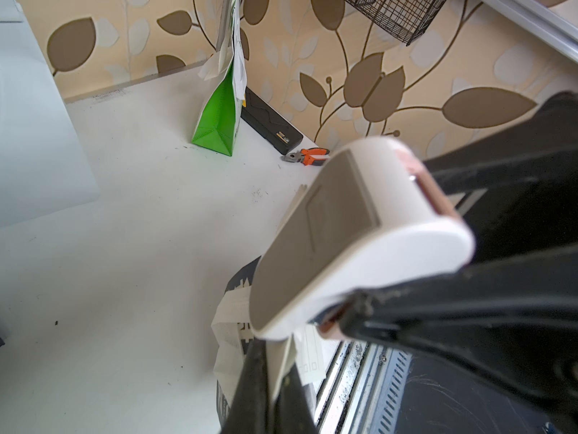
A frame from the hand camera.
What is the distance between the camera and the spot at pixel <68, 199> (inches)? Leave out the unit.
14.0
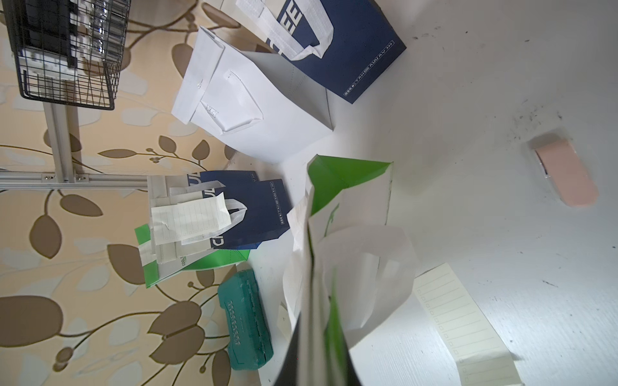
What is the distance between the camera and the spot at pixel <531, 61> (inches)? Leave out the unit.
9.7
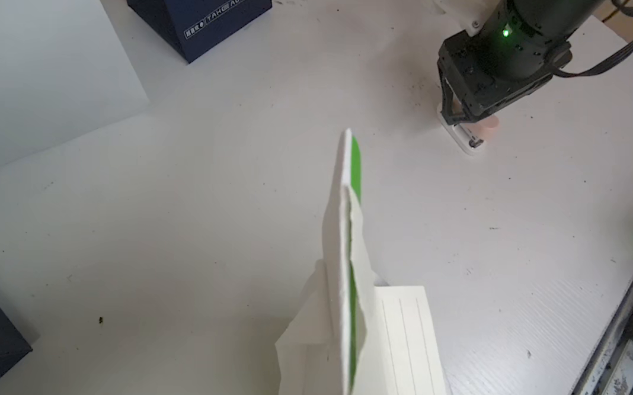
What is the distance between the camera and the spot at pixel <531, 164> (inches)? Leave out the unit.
16.8
